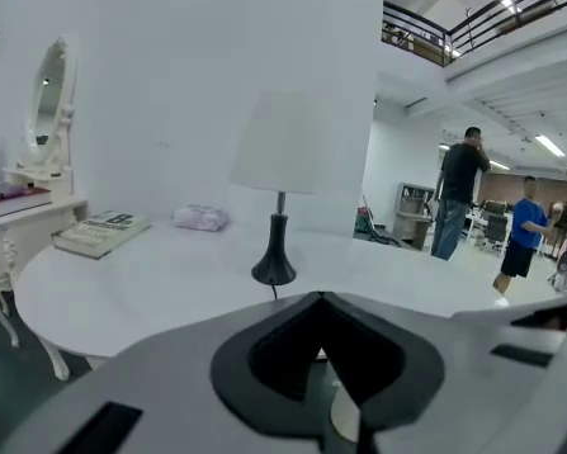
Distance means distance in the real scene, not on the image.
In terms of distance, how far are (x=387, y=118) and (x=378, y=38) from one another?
3.178m

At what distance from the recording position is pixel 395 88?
212.2 cm

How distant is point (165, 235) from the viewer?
22.07 inches

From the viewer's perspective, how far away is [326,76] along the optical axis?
0.561m

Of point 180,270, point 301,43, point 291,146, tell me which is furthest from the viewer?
point 301,43

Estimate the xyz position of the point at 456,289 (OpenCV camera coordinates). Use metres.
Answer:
(0.431, 0.180, 0.370)

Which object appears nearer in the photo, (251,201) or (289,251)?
(289,251)

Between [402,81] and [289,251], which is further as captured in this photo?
[402,81]

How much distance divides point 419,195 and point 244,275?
3.971 m

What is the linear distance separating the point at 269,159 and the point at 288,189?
0.184ft

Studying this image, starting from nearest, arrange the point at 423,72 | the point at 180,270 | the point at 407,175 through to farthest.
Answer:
1. the point at 180,270
2. the point at 423,72
3. the point at 407,175

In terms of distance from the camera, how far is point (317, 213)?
71.9 centimetres

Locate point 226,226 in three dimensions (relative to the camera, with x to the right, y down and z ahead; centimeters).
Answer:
(-20.7, 0.0, 69.9)

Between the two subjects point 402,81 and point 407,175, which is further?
point 407,175

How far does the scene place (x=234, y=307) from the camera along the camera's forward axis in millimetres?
325

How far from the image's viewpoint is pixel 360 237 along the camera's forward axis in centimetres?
309.4

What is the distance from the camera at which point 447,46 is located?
155.0 centimetres

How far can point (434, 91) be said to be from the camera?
175.5cm

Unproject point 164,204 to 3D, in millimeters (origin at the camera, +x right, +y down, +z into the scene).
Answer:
(-479, -77, 722)

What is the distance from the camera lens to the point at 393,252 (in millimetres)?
598

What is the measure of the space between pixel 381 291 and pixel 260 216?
0.487 m

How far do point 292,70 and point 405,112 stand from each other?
366.1cm

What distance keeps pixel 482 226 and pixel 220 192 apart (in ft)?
18.529
